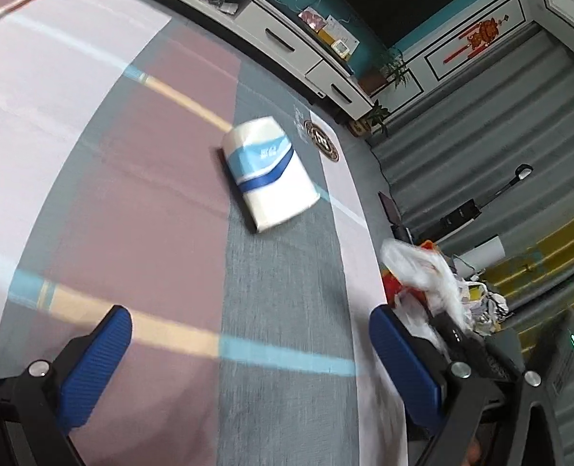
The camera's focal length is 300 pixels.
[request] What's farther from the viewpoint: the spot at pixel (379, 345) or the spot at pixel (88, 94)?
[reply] spot at pixel (88, 94)
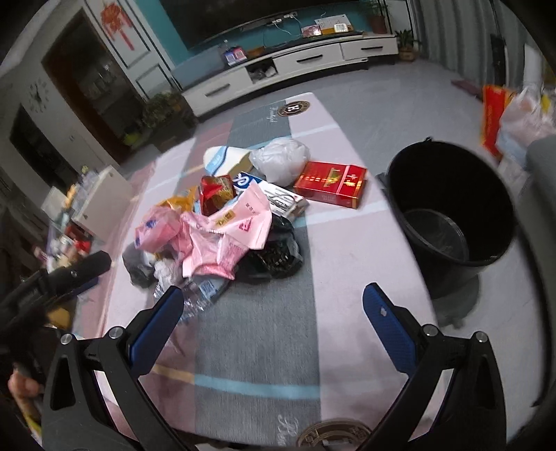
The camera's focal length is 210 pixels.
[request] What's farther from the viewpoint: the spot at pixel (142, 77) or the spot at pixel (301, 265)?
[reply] spot at pixel (142, 77)
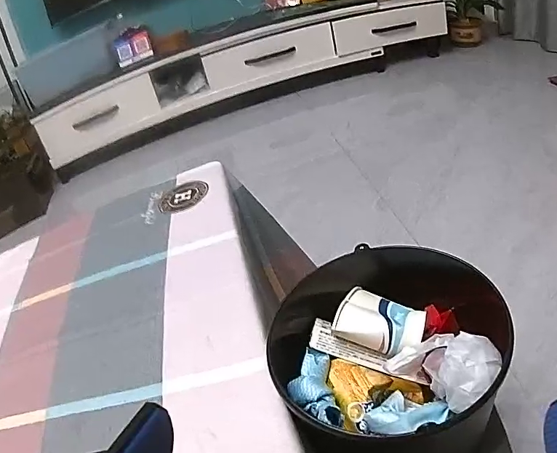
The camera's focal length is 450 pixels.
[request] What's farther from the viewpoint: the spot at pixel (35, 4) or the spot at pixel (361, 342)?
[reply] spot at pixel (35, 4)
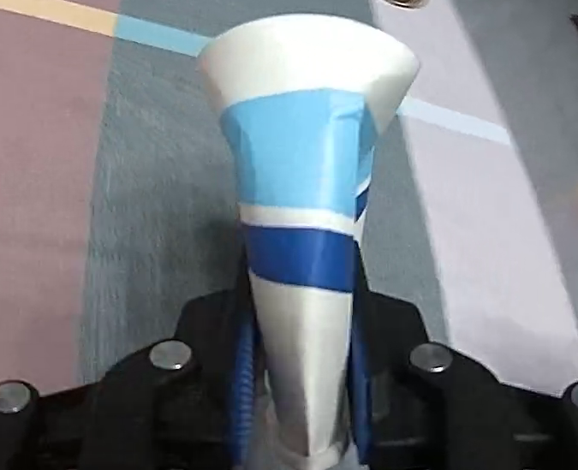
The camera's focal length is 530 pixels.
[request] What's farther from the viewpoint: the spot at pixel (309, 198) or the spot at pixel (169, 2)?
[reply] spot at pixel (169, 2)
